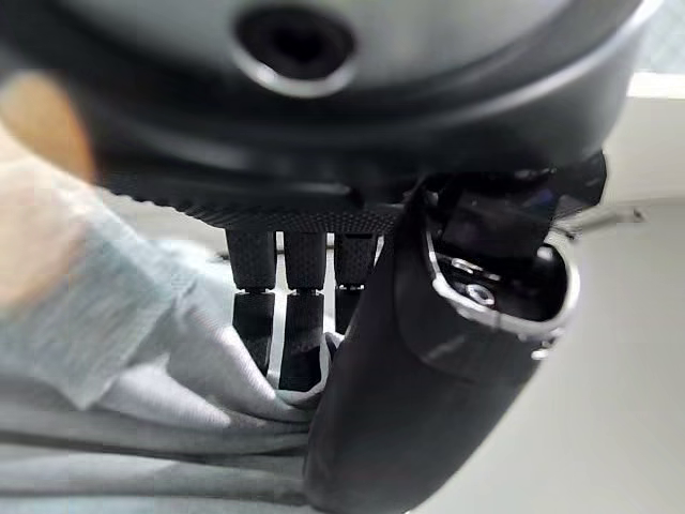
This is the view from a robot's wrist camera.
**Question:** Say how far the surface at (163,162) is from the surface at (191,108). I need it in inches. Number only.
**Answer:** 0.7

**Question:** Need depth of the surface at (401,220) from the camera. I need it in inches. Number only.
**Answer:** 2.6

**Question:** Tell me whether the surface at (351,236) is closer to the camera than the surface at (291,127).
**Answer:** nope

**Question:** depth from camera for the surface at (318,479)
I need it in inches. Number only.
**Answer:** 3.7

